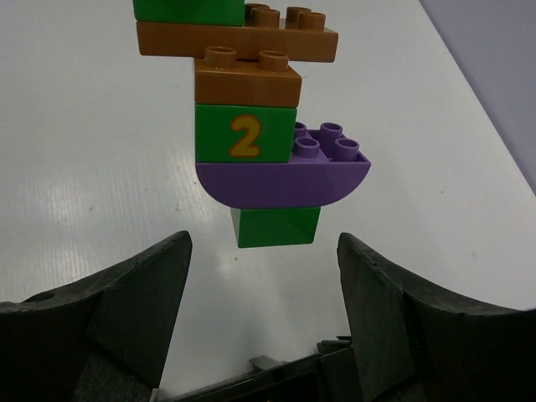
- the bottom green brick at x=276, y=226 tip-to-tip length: 3.1 cm
